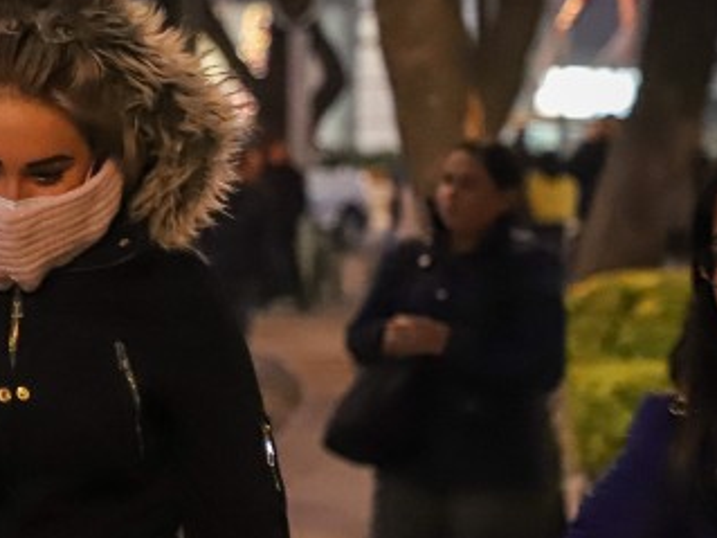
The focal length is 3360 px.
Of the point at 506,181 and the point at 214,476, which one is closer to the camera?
the point at 214,476

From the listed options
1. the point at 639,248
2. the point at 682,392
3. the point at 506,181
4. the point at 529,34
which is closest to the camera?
the point at 682,392

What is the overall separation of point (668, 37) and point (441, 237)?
12820mm

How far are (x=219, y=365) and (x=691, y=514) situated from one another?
1.99ft

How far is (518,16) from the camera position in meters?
27.6

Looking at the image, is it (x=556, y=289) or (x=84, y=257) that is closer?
(x=84, y=257)

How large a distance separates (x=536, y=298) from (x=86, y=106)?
4.73 m

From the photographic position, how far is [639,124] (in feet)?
69.5

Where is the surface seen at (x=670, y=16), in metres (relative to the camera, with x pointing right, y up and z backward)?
(1.98, 1.59, -21.39)

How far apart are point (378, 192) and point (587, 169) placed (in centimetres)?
1929

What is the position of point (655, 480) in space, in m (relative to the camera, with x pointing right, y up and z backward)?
(0.34, -0.24, -3.82)

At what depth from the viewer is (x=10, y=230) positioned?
3.86 metres

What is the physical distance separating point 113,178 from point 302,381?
19.8 metres

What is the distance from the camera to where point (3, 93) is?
3965mm

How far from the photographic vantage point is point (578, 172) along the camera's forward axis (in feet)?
104

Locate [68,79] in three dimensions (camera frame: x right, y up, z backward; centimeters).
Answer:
(-34, 22, -398)

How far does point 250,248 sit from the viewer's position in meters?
24.3

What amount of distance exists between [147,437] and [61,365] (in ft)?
0.47

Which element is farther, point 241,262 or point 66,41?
point 241,262

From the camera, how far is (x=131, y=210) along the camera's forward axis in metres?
4.06

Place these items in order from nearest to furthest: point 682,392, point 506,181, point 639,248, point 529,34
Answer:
point 682,392
point 506,181
point 639,248
point 529,34

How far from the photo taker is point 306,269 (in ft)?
111

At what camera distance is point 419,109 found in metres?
17.6
